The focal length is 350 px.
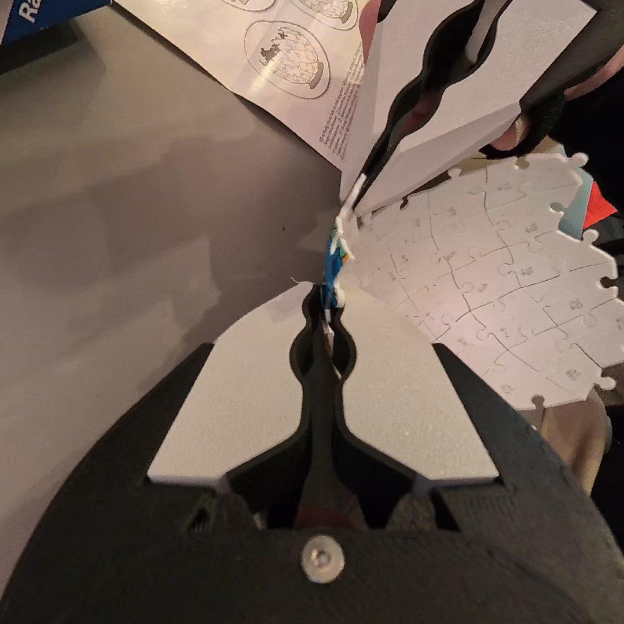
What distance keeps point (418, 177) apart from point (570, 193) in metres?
0.077

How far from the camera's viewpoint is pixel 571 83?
0.391 ft

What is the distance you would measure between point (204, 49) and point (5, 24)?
0.082m

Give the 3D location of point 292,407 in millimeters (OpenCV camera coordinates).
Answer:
(-4, 21, 76)

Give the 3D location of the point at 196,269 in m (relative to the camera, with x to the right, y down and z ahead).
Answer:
(-0.048, -0.018, 0.149)

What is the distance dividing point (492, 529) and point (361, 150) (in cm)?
11.8

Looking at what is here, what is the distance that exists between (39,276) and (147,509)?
0.101 metres

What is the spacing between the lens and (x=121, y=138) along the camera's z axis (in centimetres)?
14.6

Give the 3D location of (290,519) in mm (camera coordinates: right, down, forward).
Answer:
(-9, 85, 145)

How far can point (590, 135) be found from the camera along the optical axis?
0.750 feet

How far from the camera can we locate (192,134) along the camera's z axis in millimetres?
162

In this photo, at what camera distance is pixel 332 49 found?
8.55 inches

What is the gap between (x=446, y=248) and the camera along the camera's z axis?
0.543 ft

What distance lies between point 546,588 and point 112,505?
65mm

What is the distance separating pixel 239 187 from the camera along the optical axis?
16.8 centimetres

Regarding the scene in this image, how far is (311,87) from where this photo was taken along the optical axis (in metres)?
0.203

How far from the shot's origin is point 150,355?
5.26 inches

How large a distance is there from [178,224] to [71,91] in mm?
62
